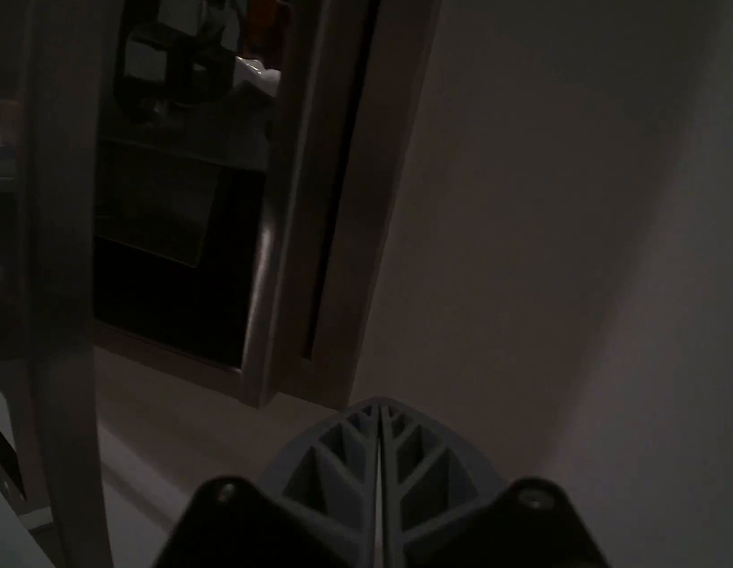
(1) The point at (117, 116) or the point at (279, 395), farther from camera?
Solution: The point at (279, 395).
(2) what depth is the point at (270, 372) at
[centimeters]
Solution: About 17.7 cm.
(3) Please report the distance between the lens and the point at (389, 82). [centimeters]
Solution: About 17.7 cm.
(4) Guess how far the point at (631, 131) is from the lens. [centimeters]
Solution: About 16.5 cm.
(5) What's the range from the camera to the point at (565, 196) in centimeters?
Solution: About 17.8 cm.
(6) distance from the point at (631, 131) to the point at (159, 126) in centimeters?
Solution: About 18.8 cm.
